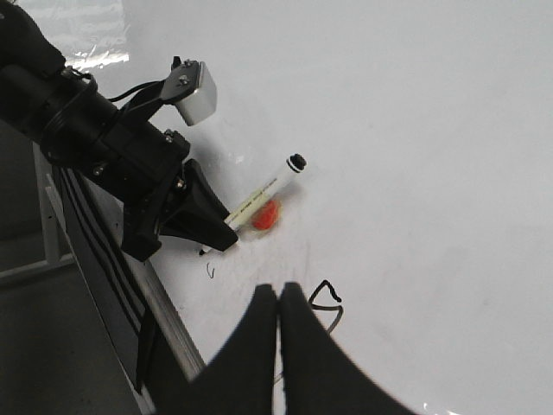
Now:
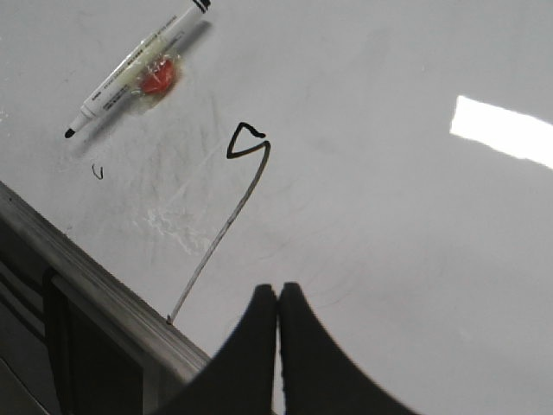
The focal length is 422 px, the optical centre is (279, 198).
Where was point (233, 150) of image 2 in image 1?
[313, 302]
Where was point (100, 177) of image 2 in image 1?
[211, 276]
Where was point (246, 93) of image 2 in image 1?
[335, 256]
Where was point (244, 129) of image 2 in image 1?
[326, 287]
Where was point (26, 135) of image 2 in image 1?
hidden
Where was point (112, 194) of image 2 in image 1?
[217, 295]
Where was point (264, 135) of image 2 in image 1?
[340, 300]
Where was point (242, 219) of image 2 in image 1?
hidden
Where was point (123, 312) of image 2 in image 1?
hidden
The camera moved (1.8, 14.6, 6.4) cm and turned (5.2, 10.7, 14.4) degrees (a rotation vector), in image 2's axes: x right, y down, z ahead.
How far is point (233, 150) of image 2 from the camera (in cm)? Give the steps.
In image 1: (313, 302)
Lens distortion: small
With the camera's turn undone = (313, 302) rotated by (-5.2, -10.7, -14.4) degrees = (265, 341)
Disparity in y = 341 − 150 = 191 px
Pixels from centre = 341 − 198 = 143 px
Depth = (focal length × move down − pixels from centre × move ahead) ÷ disparity = (422 × 14.6 − 143 × 6.4) ÷ 191 = (6161.2 − 915.2) ÷ 191 = 5246 ÷ 191 = 27.5 cm
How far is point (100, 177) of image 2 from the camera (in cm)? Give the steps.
In image 1: (211, 276)
Lens distortion: small
With the camera's turn undone = (211, 276) rotated by (-5.2, -10.7, -14.4) degrees = (153, 347)
Disparity in y = 347 − 177 = 170 px
Pixels from centre = 347 − 198 = 149 px
Depth = (focal length × move down − pixels from centre × move ahead) ÷ disparity = (422 × 14.6 − 149 × 6.4) ÷ 170 = (6161.2 − 953.6) ÷ 170 = 5207.6 ÷ 170 = 30.6 cm
